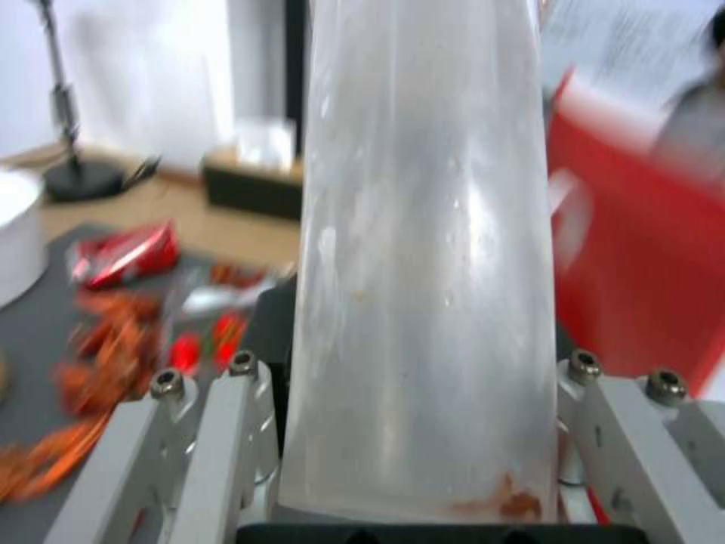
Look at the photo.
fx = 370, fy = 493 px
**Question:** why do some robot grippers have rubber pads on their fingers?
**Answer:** rubber adds friction, so things are less likely to slip out.

**Question:** Is point [639, 313] in excess of 40 centimeters from the lens? (Y/N)
**Answer:** N

**Question:** Would you say the bag @ [642, 258] or point [199, 61] is farther from the camera?
**Answer:** point [199, 61]

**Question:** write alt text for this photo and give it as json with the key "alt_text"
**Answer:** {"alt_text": "close view of a cloudy translucent plastic item between gripper jaws, with a blurry cluttered table behind it"}

**Question:** Of the two, point [684, 236] and point [171, 290], which one is farther back?
**Answer:** point [171, 290]

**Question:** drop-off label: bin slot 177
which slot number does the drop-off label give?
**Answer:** slot 177

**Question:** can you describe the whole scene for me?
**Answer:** a cloudy, translucent plastic item with a reddish-brown stain fills the middle of the view, with grey gripper parts on both sides. behind it, a blurry table holds orange-red scraps, a crumpled red can and a white container on a dark mat. a large red object is on the right, and part of a person shows at the edge.

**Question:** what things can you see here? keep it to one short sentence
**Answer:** a cloudy plastic cup-like thing, gripper jaws, a crumpled red can, some orange-red scraps, a white container, a tissue box, a black stand and a big red bag-like thing.

**Question:** Estimate the true distance between point [685, 219] and the bag @ [642, 258]. No need to be exact.
**Answer:** about 3 centimeters

